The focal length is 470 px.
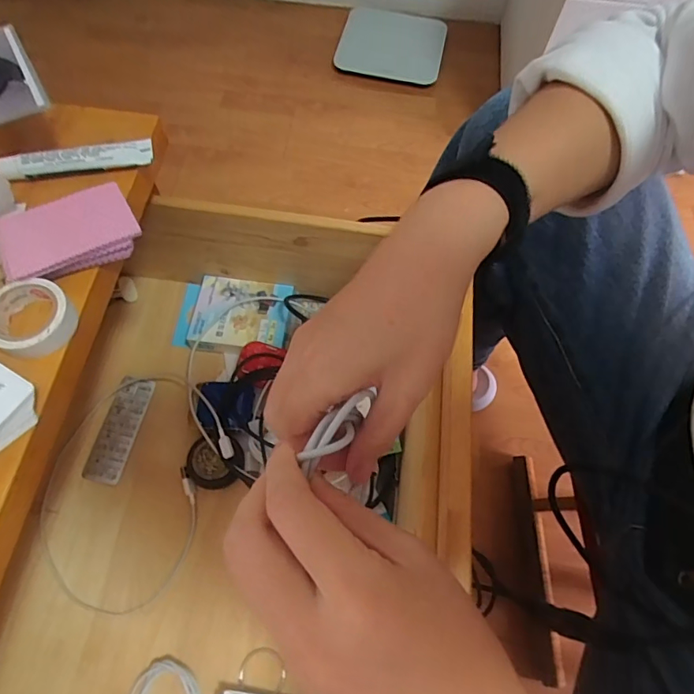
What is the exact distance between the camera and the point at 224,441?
44.8 cm

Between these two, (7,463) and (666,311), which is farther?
(666,311)

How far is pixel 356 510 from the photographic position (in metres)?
0.212

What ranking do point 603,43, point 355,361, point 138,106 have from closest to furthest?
point 355,361 → point 603,43 → point 138,106

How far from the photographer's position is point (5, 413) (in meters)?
0.282

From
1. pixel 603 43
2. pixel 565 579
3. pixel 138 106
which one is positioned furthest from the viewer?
pixel 138 106

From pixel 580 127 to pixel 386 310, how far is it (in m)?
0.163

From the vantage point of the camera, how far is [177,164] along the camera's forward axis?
1088mm

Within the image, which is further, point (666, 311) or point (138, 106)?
point (138, 106)

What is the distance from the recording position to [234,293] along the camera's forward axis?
1.772ft

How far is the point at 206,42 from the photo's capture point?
3.948 feet

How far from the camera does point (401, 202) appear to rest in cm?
100.8

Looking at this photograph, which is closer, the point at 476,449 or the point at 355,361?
the point at 355,361

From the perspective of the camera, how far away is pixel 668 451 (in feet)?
1.404

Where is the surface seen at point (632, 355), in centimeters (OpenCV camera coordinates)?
(25.5, 0.7, 41.7)

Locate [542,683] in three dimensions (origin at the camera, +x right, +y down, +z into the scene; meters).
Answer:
(0.268, 0.462, 0.642)

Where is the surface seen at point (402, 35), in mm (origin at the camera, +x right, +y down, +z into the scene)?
(133, -745, 1115)

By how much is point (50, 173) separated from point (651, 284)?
496 millimetres

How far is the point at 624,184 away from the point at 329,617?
312 millimetres

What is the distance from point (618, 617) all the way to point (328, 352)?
333 millimetres

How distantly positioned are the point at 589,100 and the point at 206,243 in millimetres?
369

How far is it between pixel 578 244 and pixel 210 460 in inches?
15.39

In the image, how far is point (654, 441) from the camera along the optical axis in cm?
42.5
